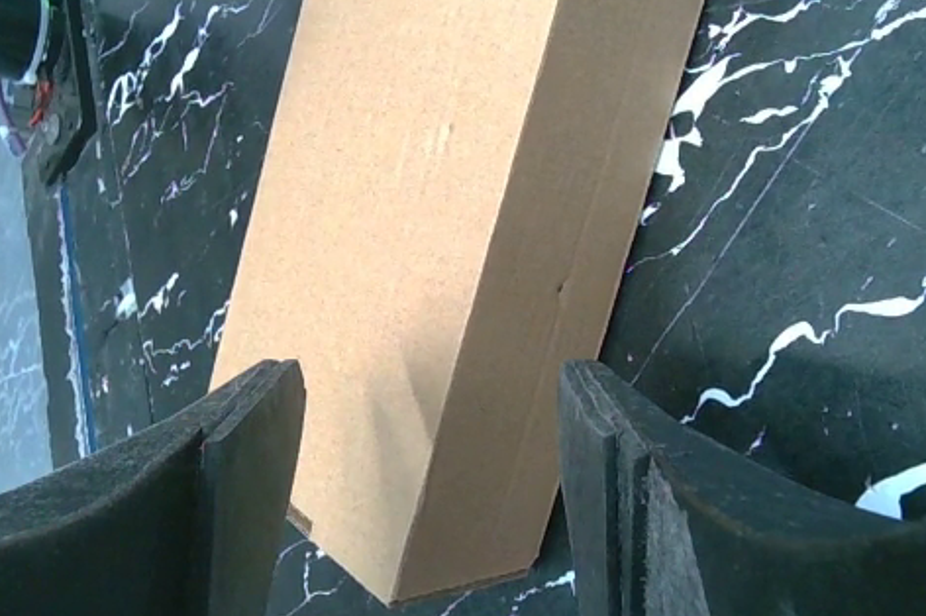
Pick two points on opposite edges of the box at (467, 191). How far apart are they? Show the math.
Actual span ≈ 10.2 cm
Edges: (271, 143), (633, 232)
Span in the image = √((633 − 271)² + (232 − 143)²) = 373 px
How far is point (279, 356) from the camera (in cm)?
20.4
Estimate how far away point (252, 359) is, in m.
0.213
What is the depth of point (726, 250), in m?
0.178
